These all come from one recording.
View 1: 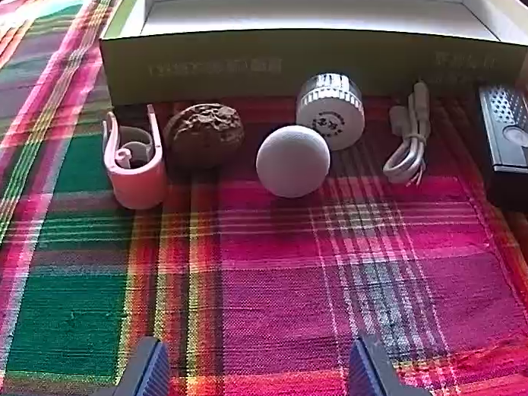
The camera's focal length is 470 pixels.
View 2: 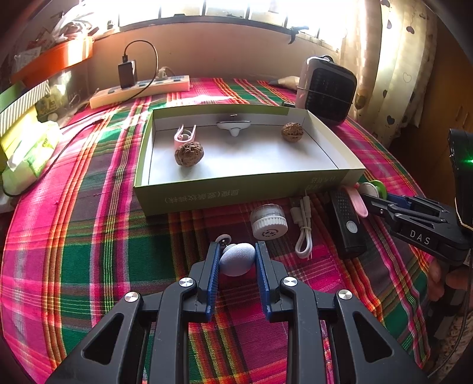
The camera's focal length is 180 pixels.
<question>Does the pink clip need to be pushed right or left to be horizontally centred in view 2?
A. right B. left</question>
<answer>B</answer>
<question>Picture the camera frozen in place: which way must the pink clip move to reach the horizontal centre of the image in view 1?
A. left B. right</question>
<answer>B</answer>
